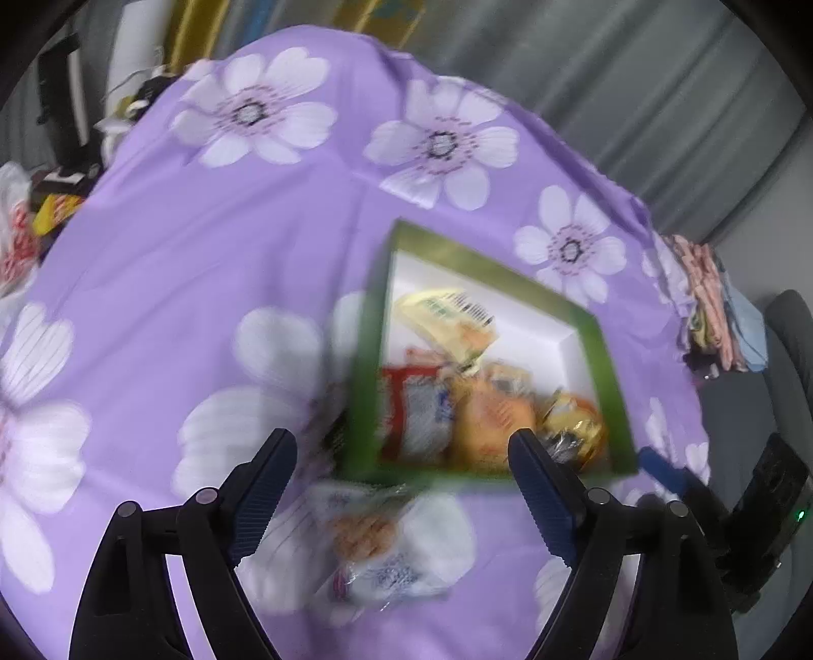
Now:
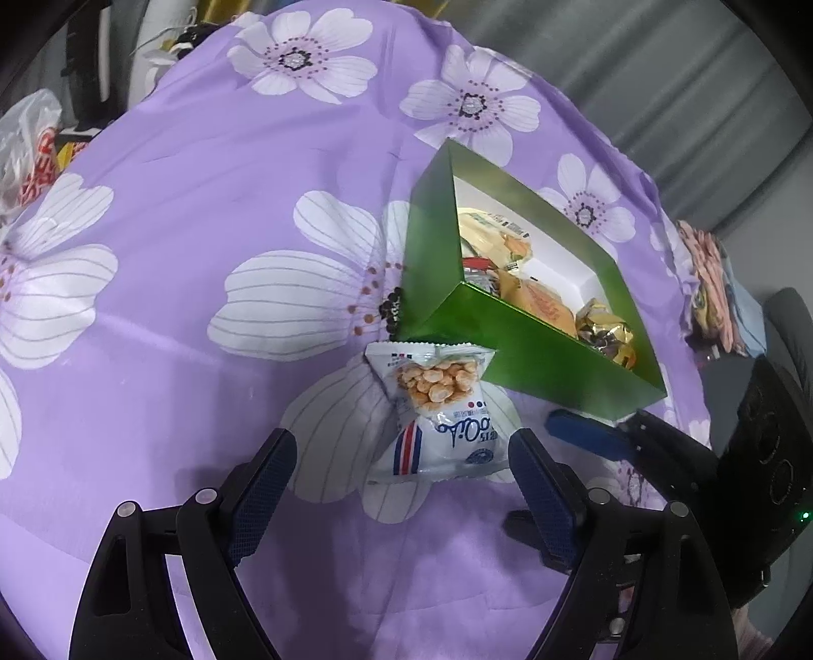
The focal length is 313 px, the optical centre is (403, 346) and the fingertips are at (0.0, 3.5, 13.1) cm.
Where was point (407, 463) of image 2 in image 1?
[339, 597]
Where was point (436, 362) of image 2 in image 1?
[368, 511]
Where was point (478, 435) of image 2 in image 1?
[397, 581]
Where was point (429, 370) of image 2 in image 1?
[354, 528]
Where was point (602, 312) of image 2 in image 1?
[564, 412]
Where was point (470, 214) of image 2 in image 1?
[428, 300]
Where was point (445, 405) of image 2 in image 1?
[365, 561]
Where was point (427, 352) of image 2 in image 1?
[364, 494]
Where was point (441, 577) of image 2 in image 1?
out of view
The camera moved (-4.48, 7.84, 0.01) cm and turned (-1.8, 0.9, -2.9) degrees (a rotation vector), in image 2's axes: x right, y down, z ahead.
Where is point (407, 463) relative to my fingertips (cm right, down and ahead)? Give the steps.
In image 1: (339, 597)
Lens distortion: too large to triangulate
Depth by eye: about 13.2 cm
Right of the camera: about 0.2 cm
Down from the camera: about 5.2 cm
From the fingertips = (right, down, depth) - fingertips = (0.2, 5.2, 13.2) - (0.0, 3.5, 13.1) = (0.2, 1.7, 0.1) cm
Between the fingers? maybe
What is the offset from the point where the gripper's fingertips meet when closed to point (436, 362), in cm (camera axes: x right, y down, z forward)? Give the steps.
In image 1: (368, 511)
Lens distortion: too large to triangulate
Depth by eye: about 15.2 cm
Right of the camera = (x - centre x) * depth / focal length = (436 - 403) * 15.2 / 313 = 1.6 cm
Down from the camera = (y - centre y) * depth / focal length = (362 - 346) * 15.2 / 313 = 0.8 cm
From the fingertips = (right, down, depth) - fingertips = (1.6, 0.8, 15.2) - (0.0, 3.5, 13.1) = (1.6, -2.7, 2.1) cm
Between the fingers? no
